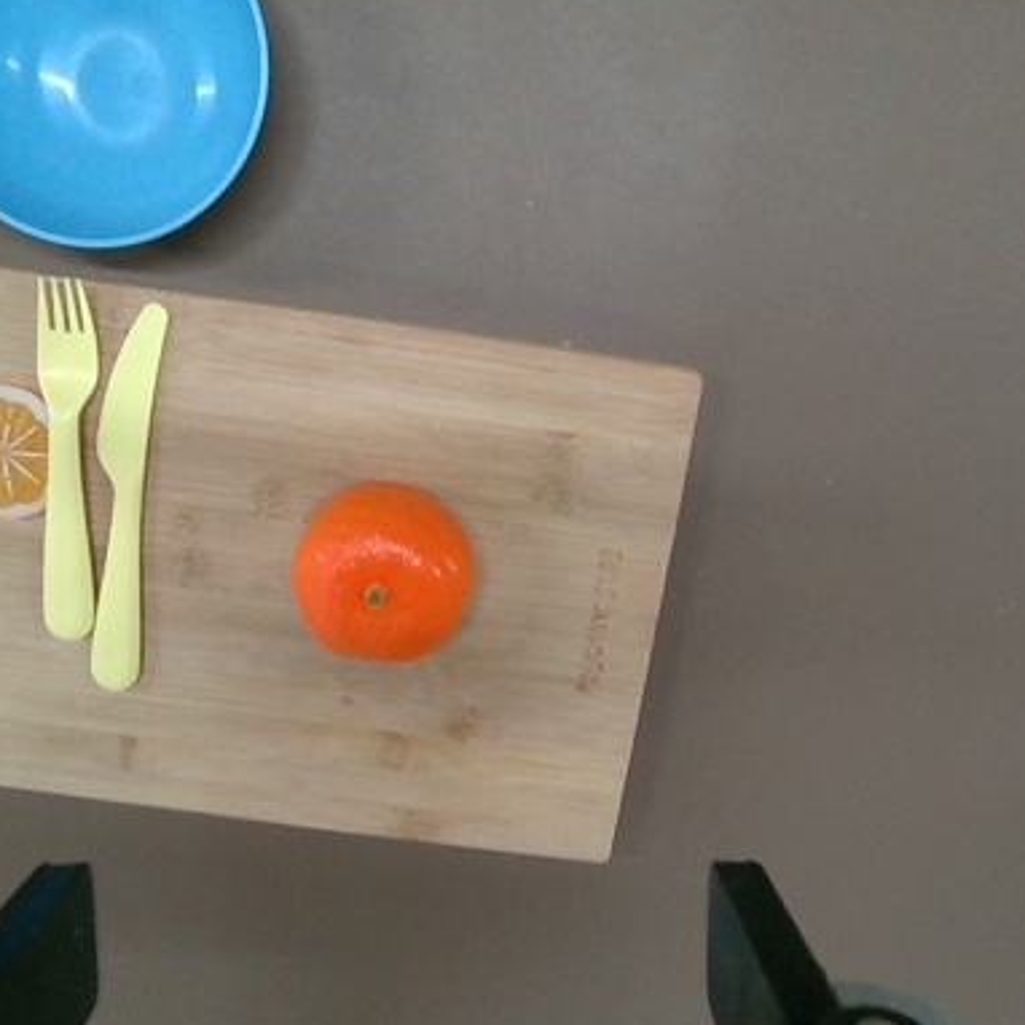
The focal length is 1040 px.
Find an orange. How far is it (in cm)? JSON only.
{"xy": [387, 554], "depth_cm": 40.6}
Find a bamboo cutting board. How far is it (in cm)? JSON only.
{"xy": [495, 741], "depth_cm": 48.3}
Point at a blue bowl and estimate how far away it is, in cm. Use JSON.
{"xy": [81, 25], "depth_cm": 41.1}
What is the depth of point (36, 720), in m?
0.476
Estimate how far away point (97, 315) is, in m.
0.437
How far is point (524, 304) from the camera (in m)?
0.454
